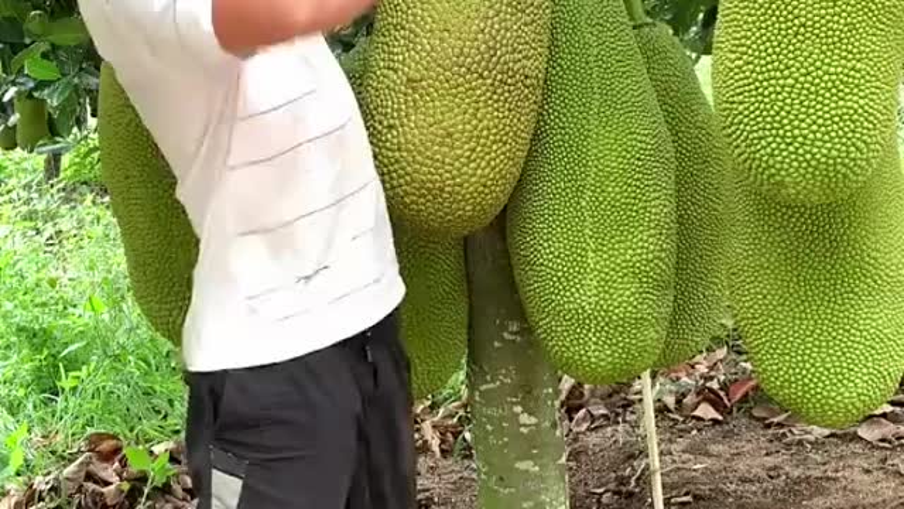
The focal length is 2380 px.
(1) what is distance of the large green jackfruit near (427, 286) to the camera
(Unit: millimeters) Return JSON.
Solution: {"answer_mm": 3901}
